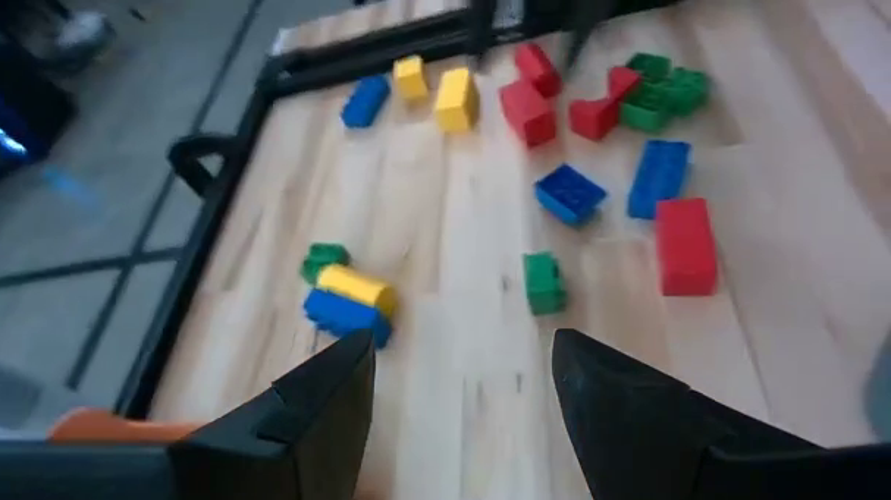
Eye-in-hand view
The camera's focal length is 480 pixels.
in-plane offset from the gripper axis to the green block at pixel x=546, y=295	7cm right, 7cm down.
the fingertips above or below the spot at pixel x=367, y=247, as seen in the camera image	Below.
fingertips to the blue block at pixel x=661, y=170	16cm right, 0cm up, 26cm forward.
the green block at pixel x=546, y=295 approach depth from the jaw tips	19cm.
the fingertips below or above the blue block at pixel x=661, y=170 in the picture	Below.
